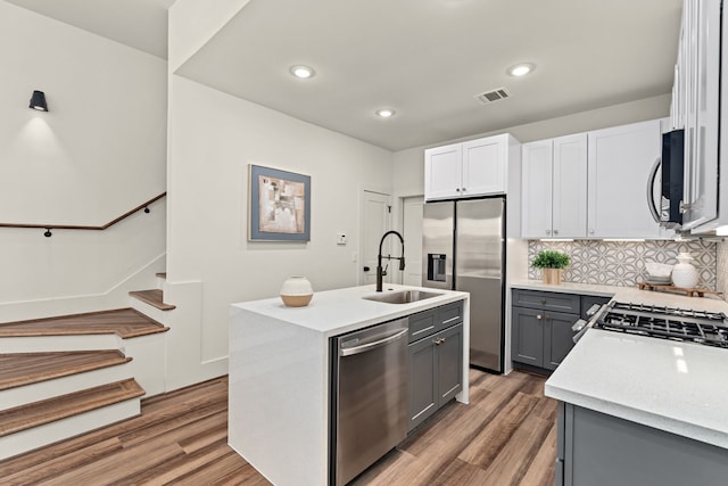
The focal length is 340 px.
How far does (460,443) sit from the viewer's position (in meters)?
2.23

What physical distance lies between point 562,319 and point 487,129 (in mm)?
2397

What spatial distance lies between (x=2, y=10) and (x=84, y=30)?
0.55 metres

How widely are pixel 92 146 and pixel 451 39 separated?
11.4 ft

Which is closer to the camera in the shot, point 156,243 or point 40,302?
point 40,302

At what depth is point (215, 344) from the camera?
324cm

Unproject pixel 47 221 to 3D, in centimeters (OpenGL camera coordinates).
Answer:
(-292, 20, -309)

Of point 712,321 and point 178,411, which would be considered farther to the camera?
point 178,411

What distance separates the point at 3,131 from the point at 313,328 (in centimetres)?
338

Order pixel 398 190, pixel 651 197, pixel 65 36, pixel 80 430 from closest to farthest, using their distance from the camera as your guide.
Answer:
pixel 80 430 → pixel 651 197 → pixel 65 36 → pixel 398 190

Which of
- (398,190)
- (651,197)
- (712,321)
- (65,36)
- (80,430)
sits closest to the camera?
(712,321)

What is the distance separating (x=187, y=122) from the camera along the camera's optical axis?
3.04 meters

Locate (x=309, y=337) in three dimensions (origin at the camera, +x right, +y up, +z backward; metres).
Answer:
(-0.26, -0.46, -1.64)

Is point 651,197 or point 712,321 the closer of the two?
point 712,321

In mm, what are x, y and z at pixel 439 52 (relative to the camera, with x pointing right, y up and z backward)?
(568, 1426, -2518)

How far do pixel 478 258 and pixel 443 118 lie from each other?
1666 mm

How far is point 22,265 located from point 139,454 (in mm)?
2183

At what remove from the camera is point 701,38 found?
1.03m

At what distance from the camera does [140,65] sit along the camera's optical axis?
3629 millimetres

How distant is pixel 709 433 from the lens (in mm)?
777

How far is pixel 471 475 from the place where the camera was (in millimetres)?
1925

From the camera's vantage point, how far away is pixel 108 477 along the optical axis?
186 centimetres

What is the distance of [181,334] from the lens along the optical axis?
298 centimetres
